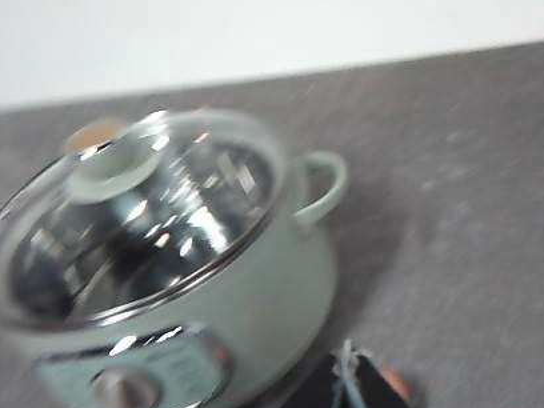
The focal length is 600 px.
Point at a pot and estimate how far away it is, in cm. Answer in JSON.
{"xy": [182, 319], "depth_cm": 35.7}
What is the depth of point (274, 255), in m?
0.388
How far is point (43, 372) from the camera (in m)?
0.379
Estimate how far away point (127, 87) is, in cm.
91.8
